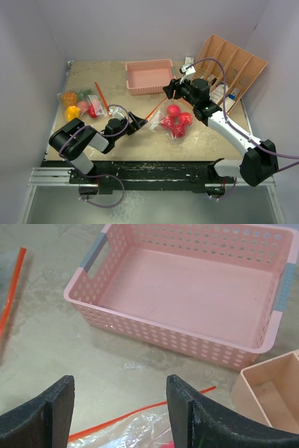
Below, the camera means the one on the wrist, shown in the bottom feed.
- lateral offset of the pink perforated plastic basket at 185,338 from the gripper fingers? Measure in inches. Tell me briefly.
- 3.4 in right, approximately.
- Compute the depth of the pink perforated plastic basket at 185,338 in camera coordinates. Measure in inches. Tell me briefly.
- I'd say 13.9 in.
